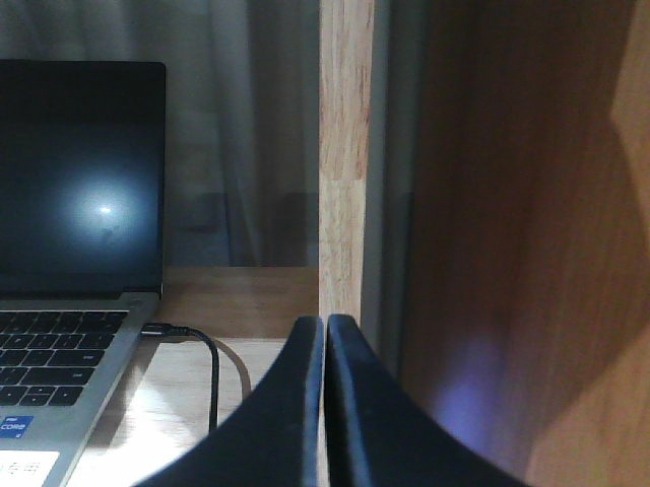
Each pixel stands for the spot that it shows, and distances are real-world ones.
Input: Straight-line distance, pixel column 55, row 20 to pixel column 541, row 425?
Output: 59.1 cm or so.
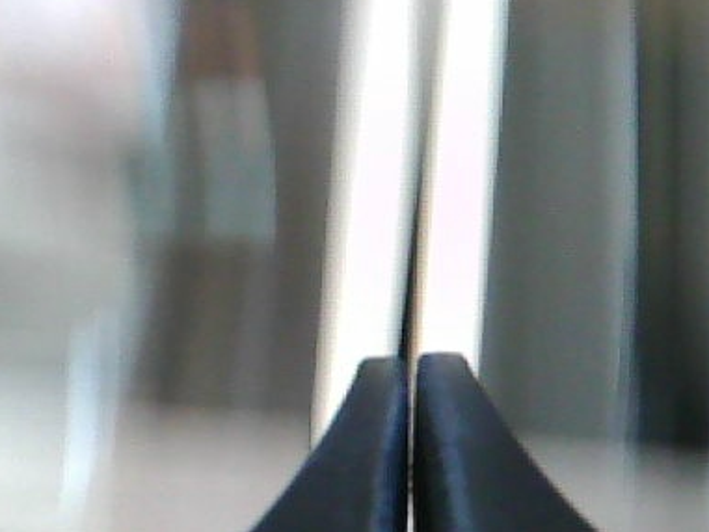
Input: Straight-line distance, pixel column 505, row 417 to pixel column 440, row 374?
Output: 61.2 cm or so.
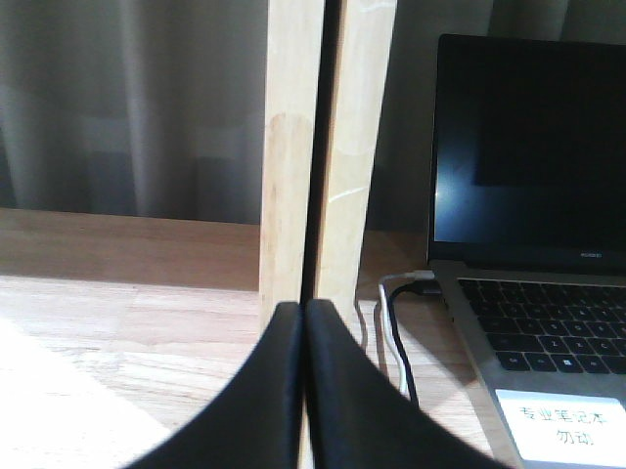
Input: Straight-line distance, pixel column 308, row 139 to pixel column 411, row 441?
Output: 12.0 cm or so.
